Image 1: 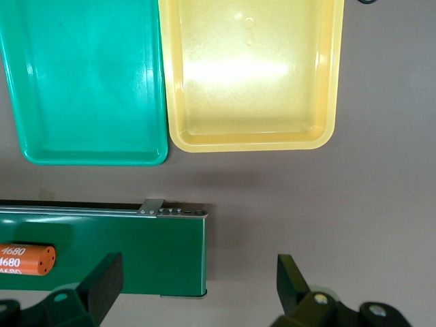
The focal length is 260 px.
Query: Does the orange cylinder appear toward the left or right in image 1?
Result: Left.
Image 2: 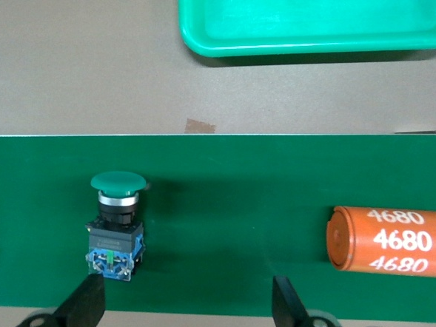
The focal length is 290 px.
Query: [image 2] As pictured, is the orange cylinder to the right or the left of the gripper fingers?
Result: Right.
